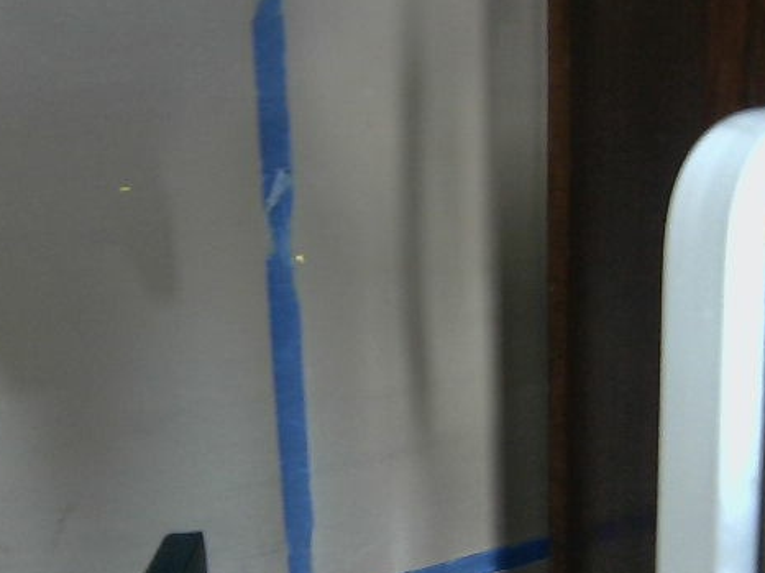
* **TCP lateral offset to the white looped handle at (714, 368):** right: 5.0 cm
